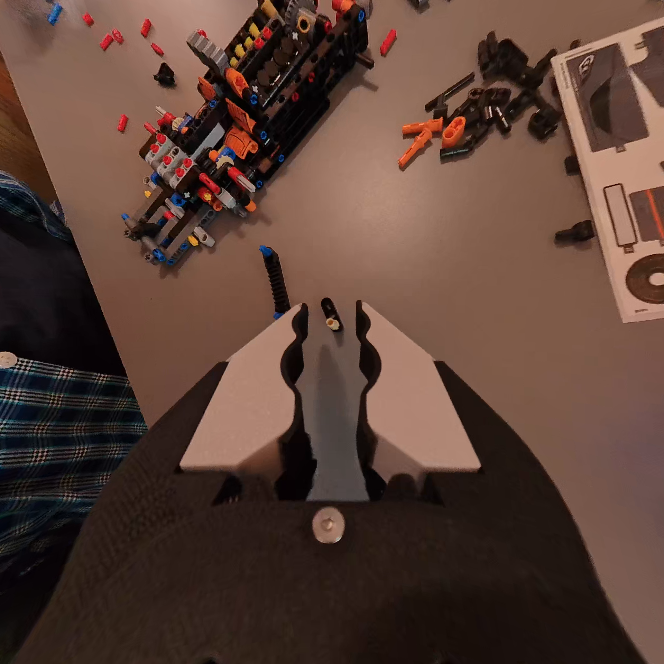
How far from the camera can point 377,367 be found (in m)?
0.094

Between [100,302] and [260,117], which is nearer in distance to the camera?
[260,117]

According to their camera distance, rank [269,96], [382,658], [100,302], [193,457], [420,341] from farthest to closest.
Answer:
[100,302] > [269,96] > [420,341] > [193,457] > [382,658]

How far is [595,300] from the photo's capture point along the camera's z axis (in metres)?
0.139

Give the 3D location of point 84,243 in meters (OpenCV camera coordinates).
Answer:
(-0.226, -0.081, 0.255)

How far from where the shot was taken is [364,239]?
179mm

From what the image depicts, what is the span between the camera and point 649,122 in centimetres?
13.9

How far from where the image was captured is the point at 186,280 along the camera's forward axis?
0.215 meters

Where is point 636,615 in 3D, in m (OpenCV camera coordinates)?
(0.129, 0.120, 0.118)

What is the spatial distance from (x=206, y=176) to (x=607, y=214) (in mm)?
229

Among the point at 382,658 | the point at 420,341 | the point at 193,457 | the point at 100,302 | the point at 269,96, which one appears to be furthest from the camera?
the point at 100,302

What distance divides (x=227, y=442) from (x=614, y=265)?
0.190m

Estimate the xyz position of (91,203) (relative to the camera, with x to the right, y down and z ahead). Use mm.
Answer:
(-224, -120, 260)

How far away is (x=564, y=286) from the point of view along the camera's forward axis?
0.472ft

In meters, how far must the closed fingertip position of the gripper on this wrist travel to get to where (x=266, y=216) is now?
0.099

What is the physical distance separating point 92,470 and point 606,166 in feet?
1.278

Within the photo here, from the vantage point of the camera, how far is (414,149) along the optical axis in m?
0.173

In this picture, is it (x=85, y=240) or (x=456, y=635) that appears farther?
(x=85, y=240)

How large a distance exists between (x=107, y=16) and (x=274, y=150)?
0.983 ft

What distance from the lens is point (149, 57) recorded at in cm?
26.6

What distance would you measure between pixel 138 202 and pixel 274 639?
0.303m

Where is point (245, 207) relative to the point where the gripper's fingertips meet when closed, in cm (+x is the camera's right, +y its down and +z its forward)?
(-6.3, -7.6, 5.0)

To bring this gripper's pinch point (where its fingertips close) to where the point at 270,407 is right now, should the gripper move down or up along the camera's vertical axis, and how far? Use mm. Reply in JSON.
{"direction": "down", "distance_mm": 36}

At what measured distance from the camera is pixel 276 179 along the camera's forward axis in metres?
0.205

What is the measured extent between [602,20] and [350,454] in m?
0.283

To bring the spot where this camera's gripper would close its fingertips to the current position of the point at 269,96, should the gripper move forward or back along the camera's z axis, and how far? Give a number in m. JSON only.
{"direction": "forward", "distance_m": 0.031}

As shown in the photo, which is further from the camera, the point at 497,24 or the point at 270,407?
the point at 497,24
